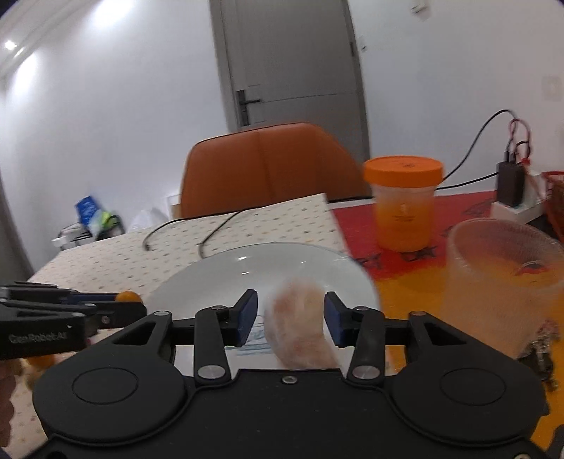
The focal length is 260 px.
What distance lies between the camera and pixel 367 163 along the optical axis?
1.032ft

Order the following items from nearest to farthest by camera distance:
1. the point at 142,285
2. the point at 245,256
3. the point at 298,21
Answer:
the point at 245,256
the point at 142,285
the point at 298,21

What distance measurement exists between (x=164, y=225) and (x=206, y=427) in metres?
0.526

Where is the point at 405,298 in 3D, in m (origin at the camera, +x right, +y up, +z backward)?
(0.116, -0.064, -0.239)

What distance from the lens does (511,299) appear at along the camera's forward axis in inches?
3.58

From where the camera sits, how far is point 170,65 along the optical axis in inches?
52.98

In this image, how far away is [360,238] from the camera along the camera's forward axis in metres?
0.366

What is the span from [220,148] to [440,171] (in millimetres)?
526

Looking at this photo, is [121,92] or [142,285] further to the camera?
[121,92]

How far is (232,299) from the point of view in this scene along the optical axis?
0.264 m

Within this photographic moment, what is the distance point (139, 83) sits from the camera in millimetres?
1365

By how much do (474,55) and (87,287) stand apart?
1.057 meters

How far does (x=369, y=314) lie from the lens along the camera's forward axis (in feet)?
0.300

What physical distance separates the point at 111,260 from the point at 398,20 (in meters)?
1.316

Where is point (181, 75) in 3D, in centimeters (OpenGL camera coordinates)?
(-70.1, 102.3, -138.8)

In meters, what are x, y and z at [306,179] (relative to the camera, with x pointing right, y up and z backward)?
(0.046, 0.144, -0.691)

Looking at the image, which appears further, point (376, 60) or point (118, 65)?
point (118, 65)

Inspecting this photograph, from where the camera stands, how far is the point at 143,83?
136.9cm

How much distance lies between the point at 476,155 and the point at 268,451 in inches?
34.98

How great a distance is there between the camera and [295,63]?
1401mm

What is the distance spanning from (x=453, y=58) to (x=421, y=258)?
74.7 centimetres

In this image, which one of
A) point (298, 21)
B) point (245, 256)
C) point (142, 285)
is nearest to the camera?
point (245, 256)

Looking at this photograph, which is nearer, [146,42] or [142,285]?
[142,285]
